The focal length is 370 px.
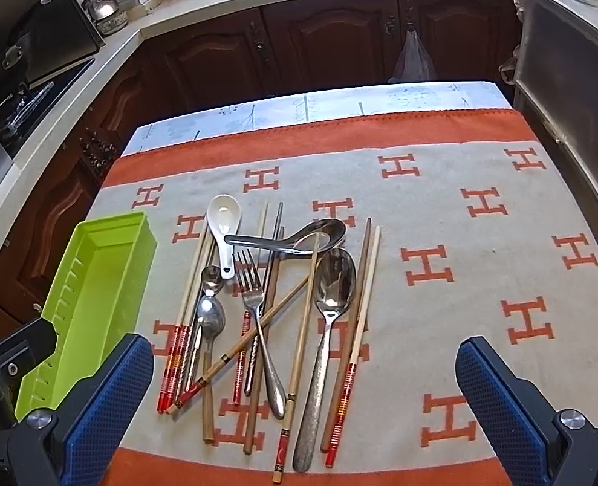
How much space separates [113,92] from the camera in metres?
0.784

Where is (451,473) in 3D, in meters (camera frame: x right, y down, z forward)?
(0.119, 0.182, 0.234)

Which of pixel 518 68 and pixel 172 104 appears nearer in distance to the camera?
pixel 518 68

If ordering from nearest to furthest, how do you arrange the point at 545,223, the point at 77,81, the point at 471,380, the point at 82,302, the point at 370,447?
the point at 471,380
the point at 370,447
the point at 545,223
the point at 82,302
the point at 77,81

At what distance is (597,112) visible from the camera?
1.867 feet

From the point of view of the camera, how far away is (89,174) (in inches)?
27.48

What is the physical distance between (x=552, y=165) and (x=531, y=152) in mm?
35

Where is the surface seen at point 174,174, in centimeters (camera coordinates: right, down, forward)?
(-18.6, -10.2, 52.9)

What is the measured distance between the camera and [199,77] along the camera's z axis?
1006mm

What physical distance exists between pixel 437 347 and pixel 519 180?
9.66 inches

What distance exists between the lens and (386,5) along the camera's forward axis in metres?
0.829

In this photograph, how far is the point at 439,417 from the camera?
0.265m

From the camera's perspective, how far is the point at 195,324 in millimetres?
365

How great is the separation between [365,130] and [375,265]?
8.92 inches

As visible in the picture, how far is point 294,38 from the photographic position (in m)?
0.917

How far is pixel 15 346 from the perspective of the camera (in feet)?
0.399

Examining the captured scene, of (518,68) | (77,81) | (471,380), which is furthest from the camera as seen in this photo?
(518,68)

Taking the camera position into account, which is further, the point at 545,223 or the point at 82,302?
the point at 82,302

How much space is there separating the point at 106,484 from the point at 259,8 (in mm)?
1033

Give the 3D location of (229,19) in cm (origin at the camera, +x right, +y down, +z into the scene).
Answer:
(-19.0, -60.4, 86.6)

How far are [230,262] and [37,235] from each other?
1.374ft

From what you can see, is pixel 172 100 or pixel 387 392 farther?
pixel 172 100

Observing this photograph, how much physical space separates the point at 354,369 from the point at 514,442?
0.241 m
